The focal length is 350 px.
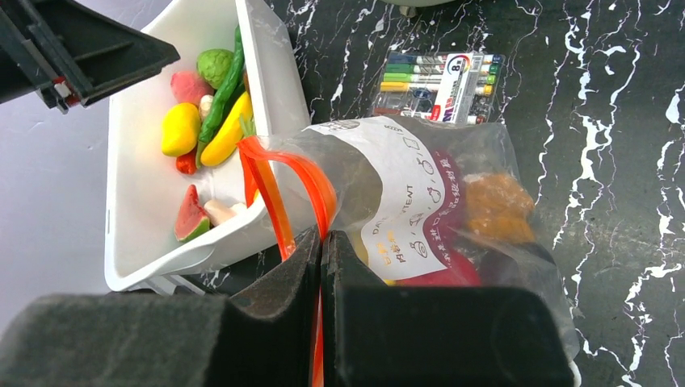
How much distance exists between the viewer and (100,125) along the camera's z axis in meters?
0.65

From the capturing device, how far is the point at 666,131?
0.30 metres

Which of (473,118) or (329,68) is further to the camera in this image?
(329,68)

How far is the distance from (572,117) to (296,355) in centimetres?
36.8

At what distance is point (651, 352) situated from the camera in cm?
27.2

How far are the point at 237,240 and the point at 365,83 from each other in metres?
0.27

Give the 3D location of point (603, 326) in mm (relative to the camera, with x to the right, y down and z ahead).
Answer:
(219, 109, 291)

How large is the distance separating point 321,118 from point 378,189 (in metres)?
0.36

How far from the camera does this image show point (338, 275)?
0.09 metres

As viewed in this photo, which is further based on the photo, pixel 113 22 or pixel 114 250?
pixel 114 250

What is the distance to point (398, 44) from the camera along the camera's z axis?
0.47 m

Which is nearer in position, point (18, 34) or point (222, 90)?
point (18, 34)

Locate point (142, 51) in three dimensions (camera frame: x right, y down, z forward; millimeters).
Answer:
(-157, -114, 271)

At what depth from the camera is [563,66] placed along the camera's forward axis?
0.35 metres

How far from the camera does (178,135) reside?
0.58 m

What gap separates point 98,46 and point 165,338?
29.8 cm

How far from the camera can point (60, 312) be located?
33 mm

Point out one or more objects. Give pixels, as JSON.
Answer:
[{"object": "red-orange zipper", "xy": [279, 201]}]
